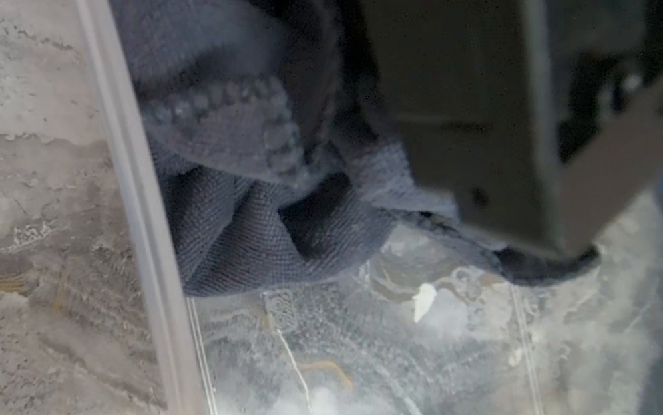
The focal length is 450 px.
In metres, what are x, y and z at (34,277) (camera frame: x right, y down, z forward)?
(-0.094, 0.020, 0.125)

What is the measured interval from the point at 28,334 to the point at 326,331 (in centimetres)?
9.8

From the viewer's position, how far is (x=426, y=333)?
0.166 meters

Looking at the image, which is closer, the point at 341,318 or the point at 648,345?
the point at 341,318

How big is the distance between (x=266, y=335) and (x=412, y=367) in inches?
2.06

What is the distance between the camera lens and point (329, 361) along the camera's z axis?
6.04 inches

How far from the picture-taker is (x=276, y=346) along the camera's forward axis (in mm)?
148

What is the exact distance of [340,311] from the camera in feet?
0.514

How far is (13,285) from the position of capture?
0.122 metres

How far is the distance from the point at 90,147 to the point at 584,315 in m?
0.182

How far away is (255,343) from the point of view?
146mm

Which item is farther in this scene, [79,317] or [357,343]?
[357,343]

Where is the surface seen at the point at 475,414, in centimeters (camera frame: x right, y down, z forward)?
(4.8, 6.8, 16.9)

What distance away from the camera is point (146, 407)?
132 mm

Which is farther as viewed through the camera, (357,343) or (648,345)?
(648,345)

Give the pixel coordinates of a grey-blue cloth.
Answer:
[238,113]

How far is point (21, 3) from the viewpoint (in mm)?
133
